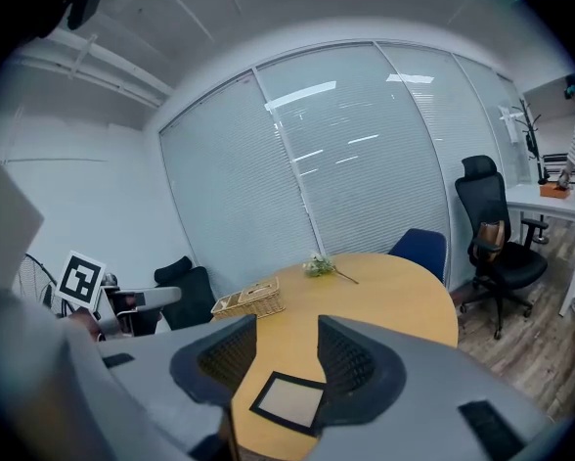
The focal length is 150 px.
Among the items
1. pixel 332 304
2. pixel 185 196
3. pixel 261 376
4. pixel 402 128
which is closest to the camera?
pixel 261 376

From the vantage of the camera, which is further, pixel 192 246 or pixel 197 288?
pixel 192 246

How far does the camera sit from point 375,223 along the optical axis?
35.97 inches

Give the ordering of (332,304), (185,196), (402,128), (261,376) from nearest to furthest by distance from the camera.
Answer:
(261,376), (332,304), (402,128), (185,196)

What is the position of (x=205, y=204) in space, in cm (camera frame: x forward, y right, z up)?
(107.4, -64.1, 21.4)

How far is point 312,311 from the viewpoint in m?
0.478

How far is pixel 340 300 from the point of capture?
483 millimetres

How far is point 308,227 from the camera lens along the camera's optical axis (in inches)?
38.94

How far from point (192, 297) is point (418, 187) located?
1.867m

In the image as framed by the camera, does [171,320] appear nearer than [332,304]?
No

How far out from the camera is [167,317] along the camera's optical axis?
0.826m

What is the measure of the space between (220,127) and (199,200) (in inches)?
23.25

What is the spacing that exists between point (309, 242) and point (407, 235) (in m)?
0.622

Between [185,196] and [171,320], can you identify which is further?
[185,196]

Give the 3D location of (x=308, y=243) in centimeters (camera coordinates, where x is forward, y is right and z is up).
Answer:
(100.5, 14.5, -8.8)

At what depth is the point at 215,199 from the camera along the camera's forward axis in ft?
3.463

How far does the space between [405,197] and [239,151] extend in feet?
3.969

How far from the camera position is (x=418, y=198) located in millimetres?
832

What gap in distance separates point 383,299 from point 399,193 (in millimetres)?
803

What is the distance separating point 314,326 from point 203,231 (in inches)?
42.80

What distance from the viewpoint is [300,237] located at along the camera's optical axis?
100.7 cm

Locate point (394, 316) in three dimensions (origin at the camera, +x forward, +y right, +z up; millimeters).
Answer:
(317, 300, -237)

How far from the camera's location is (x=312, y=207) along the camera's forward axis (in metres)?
0.966
